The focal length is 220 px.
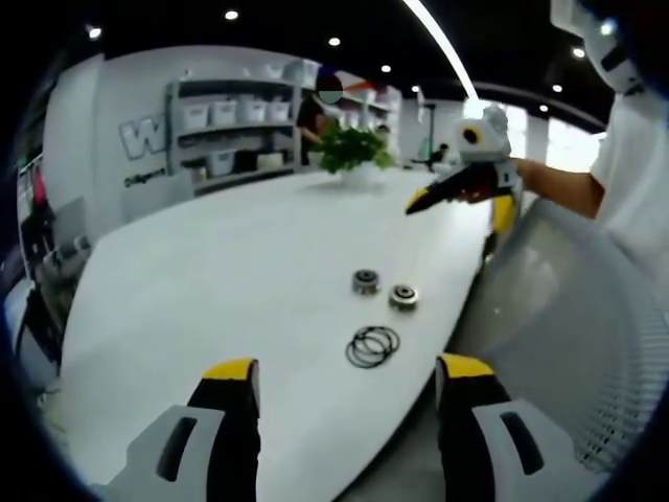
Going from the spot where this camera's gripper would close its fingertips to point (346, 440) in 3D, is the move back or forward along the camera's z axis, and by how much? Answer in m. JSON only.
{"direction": "forward", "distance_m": 0.023}

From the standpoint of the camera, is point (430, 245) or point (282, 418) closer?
point (282, 418)

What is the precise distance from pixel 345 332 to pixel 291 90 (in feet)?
9.67

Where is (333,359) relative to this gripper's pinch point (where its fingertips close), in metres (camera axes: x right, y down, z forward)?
(-0.012, 0.049, 0.102)

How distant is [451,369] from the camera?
87mm

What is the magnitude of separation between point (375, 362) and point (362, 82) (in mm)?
4570

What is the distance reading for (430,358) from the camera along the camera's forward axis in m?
0.21

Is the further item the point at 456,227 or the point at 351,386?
the point at 456,227

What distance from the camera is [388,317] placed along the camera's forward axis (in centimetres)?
27.4

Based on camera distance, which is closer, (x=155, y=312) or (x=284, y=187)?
(x=155, y=312)

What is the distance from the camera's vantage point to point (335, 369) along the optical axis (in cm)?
20.6

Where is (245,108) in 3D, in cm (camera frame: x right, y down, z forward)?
(-97.2, -149.3, 170.9)

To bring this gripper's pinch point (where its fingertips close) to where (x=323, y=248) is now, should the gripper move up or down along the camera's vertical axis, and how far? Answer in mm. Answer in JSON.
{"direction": "up", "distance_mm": 76}

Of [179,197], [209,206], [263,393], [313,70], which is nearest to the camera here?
[263,393]

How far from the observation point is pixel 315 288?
1.080 feet

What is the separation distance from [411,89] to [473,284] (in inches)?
221.93

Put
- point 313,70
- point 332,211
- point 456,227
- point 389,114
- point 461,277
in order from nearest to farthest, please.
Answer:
point 461,277 < point 456,227 < point 332,211 < point 313,70 < point 389,114

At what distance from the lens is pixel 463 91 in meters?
3.49

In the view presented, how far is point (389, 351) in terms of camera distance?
8.84 inches

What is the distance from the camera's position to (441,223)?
59.7 centimetres

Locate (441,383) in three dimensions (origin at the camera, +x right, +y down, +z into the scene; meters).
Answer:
(0.046, 0.059, 0.084)

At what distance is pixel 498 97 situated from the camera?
3030mm

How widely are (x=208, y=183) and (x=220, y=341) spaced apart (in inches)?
85.39

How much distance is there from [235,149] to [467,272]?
9.285 ft

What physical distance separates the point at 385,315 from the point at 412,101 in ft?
18.38

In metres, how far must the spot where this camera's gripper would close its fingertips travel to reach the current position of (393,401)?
0.10

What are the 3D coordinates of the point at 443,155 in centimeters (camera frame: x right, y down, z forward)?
(220.0, -220.8, 410.5)
